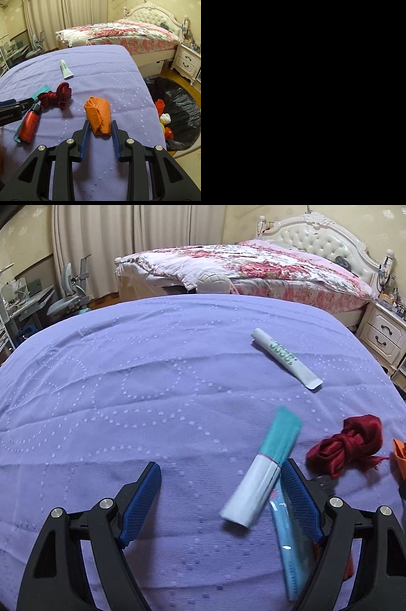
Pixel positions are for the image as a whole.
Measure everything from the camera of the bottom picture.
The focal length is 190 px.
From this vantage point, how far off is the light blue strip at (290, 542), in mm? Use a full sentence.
Measured from the camera, the light blue strip at (290, 542) is 84 millimeters away.
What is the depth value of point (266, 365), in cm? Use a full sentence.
From the viewpoint of this photo, point (266, 365) is 18.3 centimeters away.
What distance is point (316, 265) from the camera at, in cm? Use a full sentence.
Relative to the camera, point (316, 265) sits at a depth of 106.9 centimeters.
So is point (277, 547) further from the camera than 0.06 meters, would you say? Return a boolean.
True
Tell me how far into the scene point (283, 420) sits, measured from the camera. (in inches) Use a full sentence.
Along the camera's viewing axis, point (283, 420) is 5.4 inches out.
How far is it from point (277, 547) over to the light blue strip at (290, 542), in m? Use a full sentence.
Taking depth into account, point (277, 547) and the light blue strip at (290, 542) are 0.008 meters apart.
